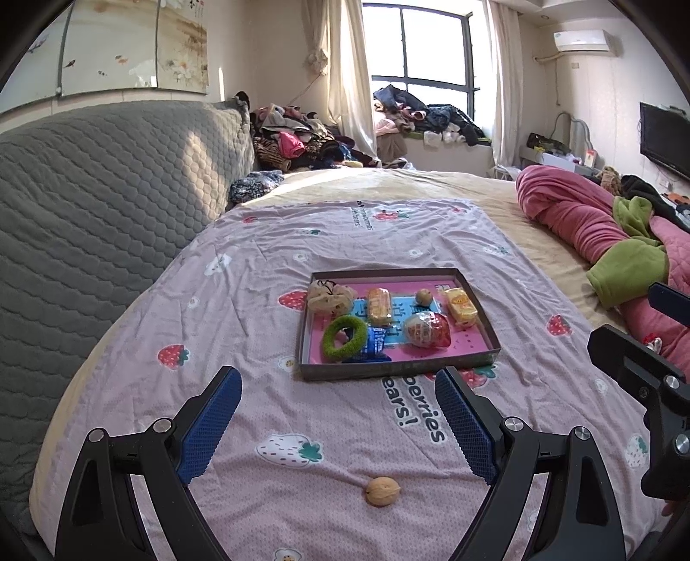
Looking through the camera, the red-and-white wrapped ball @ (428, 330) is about 14.6in away.
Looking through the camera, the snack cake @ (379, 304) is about 17.6in away.
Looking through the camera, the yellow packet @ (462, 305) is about 17.0in away.
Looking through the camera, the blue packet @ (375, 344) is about 15.0in away.
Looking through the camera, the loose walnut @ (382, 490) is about 8.5in away.
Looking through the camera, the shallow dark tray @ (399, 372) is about 14.3in away.
